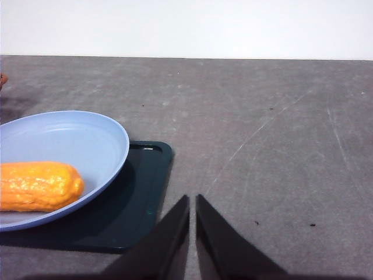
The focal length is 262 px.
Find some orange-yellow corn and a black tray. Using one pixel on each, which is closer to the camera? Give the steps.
Orange-yellow corn: pixel (38, 185), depth ~ 24.3 cm
Black tray: pixel (137, 199), depth ~ 28.1 cm
Compare the depths: 24.3 < 28.1
Closer: orange-yellow corn
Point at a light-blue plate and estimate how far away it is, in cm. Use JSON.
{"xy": [88, 137], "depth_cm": 36.8}
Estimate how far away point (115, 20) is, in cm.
68.4
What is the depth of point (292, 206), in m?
0.276
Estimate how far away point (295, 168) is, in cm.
32.9
